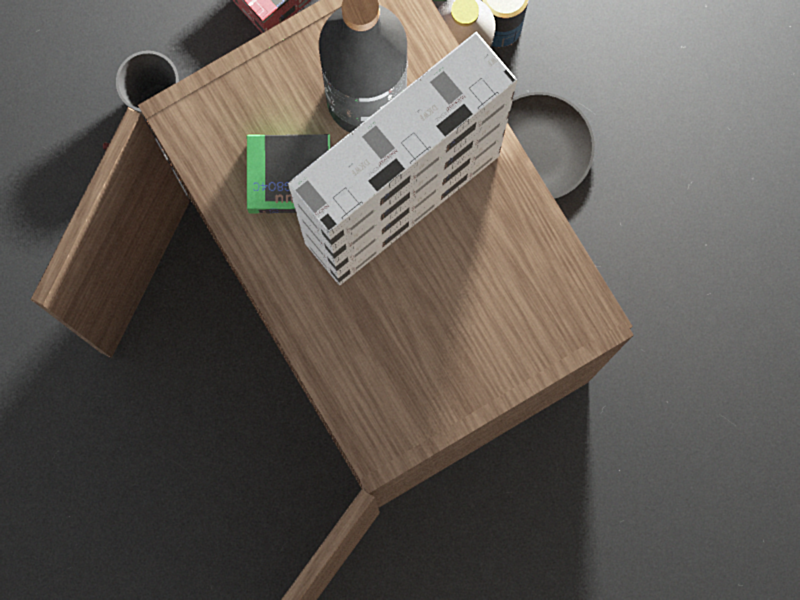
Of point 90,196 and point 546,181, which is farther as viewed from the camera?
point 546,181

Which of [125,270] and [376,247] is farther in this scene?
[125,270]

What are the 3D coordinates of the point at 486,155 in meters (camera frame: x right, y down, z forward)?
(0.079, -0.131, 1.822)

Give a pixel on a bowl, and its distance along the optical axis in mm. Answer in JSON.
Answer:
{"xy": [553, 139], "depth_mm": 2338}

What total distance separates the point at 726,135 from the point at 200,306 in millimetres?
644

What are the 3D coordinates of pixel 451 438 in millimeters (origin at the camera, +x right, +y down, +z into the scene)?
(47, 128, 1847)

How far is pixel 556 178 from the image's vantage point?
232.9 centimetres

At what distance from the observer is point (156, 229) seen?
221.4 cm

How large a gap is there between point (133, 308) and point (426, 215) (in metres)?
0.541

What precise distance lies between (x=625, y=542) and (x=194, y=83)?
0.762 meters

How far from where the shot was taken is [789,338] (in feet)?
7.577

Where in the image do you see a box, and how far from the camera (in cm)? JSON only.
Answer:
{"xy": [404, 159], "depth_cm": 158.6}

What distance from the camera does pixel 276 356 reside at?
2.307 meters

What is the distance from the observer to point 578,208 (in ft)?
7.646

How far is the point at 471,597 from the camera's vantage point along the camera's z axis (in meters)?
2.269

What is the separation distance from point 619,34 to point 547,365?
63.8 cm

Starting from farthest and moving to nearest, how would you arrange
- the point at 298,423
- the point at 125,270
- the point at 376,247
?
the point at 298,423 → the point at 125,270 → the point at 376,247

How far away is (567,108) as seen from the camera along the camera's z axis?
2325mm

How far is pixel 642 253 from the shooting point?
2.323 metres
